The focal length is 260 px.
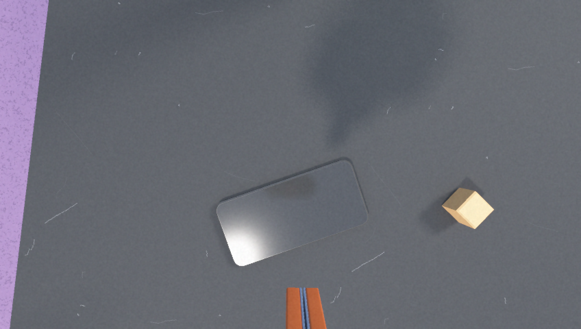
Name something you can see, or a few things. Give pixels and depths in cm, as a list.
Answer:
- phone [292,213]: 27.6 cm
- block [468,207]: 26.0 cm

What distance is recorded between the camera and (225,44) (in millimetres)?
275

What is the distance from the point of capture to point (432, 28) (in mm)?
277

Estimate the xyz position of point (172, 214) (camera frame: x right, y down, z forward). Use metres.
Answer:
(-0.126, 0.054, 0.283)

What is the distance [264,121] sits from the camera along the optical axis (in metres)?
0.279

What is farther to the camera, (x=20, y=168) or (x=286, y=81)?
(x=20, y=168)

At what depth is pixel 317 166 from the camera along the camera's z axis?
0.927 feet

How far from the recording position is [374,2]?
27.5cm

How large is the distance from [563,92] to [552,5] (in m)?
0.091

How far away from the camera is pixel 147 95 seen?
27.6 cm

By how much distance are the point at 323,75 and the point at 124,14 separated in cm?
21.4

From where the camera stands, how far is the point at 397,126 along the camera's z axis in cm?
28.2

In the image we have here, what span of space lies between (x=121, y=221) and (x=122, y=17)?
8.38 inches

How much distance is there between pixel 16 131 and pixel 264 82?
118.6 cm

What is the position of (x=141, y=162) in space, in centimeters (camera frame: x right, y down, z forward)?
(-15.8, -0.3, 28.0)

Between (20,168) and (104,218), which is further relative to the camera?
(20,168)

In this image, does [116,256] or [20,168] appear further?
[20,168]

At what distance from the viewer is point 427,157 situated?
0.284m
